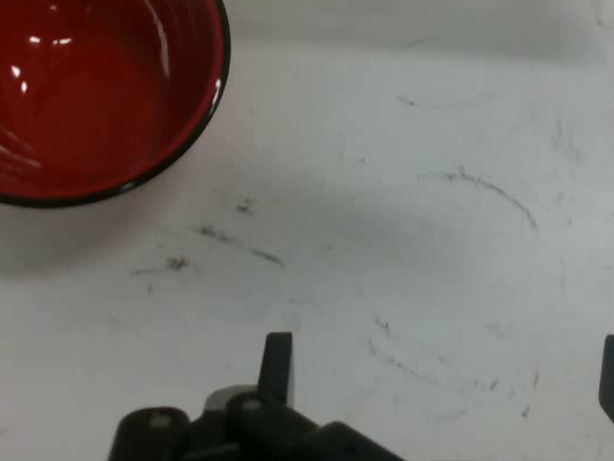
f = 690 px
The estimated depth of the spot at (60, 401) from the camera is 34.1cm.
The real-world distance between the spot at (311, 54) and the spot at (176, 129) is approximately 8.9cm.
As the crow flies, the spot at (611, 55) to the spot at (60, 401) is 34.4cm.
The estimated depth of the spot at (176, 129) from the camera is 35.7cm.
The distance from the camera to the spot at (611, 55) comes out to 39.0cm.
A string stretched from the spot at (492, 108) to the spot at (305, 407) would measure 18.9cm.
